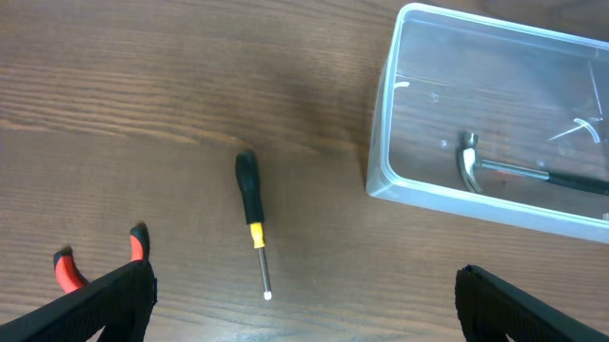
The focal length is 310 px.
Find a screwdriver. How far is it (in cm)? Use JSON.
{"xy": [245, 165], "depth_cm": 32.5}
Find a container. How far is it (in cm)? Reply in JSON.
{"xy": [496, 79], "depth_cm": 36.9}
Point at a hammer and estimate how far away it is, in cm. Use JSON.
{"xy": [576, 181], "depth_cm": 35.5}
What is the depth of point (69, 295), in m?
0.07
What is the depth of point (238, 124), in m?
0.35
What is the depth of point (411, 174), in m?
0.34
